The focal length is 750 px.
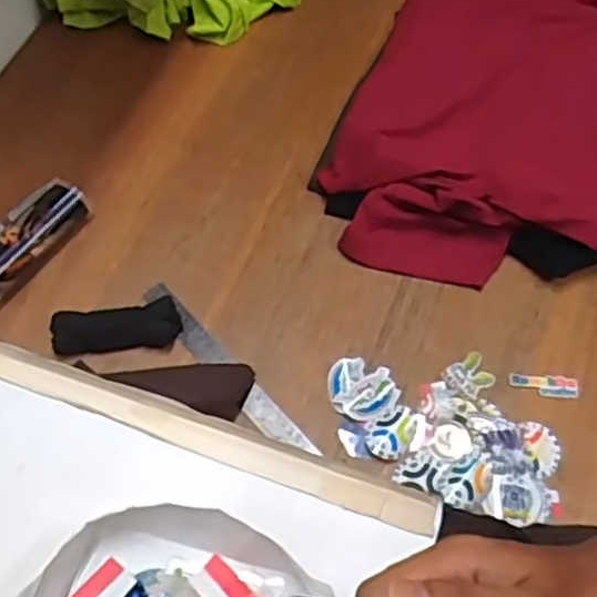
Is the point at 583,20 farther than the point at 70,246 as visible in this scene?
Yes

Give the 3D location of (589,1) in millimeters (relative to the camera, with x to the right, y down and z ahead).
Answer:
(415, -423, 1025)

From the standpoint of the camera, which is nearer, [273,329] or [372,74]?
[273,329]

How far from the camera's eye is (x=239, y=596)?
0.527 meters

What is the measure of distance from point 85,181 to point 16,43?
23.9 centimetres

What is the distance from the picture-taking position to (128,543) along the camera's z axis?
1.796 ft

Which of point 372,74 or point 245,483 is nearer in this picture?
point 245,483

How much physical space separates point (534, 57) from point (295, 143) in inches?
13.83

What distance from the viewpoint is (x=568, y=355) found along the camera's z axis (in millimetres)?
794

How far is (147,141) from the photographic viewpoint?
0.956 meters

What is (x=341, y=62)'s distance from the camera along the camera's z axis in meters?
1.020

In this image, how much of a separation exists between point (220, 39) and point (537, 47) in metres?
0.438

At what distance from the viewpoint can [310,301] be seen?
2.764 ft

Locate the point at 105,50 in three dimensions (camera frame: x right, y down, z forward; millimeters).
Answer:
(-265, -341, 1035)

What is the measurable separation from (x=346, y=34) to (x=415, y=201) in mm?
345

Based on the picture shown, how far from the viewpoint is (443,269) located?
0.845 m

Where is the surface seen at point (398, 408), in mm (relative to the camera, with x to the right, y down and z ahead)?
(101, 111, 760)

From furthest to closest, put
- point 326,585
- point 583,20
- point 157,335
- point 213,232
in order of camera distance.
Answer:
point 583,20, point 213,232, point 157,335, point 326,585

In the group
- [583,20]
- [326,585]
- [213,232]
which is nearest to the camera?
[326,585]

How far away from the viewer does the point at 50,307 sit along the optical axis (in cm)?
82.5

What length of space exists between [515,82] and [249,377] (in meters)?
0.517

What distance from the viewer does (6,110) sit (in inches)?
39.09

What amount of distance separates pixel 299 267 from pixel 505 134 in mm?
292
